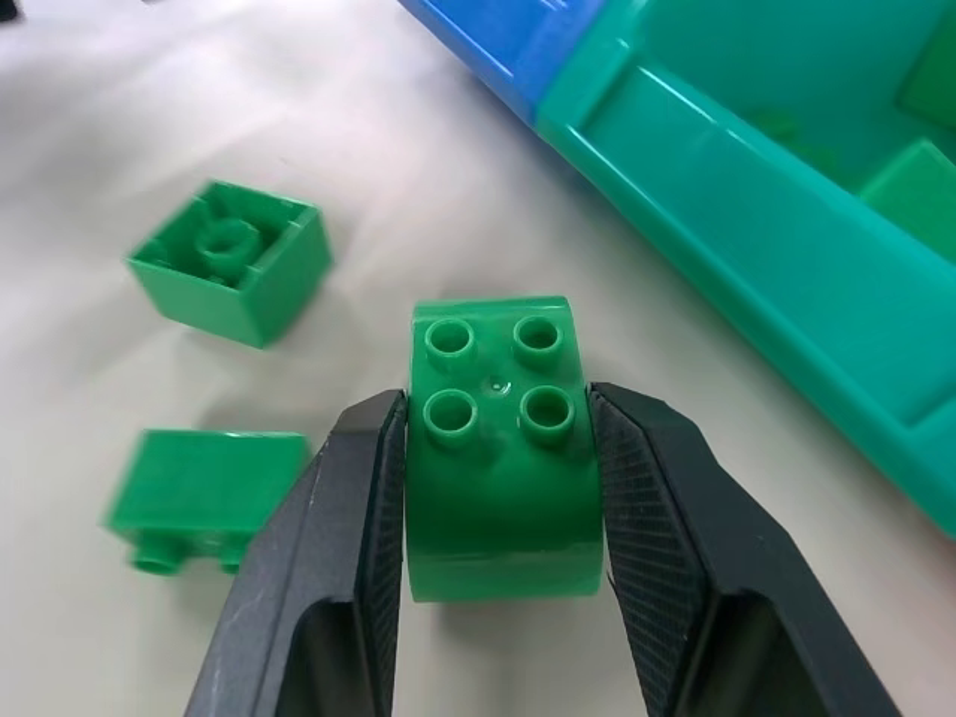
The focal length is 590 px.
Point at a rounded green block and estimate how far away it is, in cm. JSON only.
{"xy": [499, 447], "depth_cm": 9.3}
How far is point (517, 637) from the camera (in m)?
0.10
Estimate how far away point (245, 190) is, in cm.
14.0
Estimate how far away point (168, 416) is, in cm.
13.0
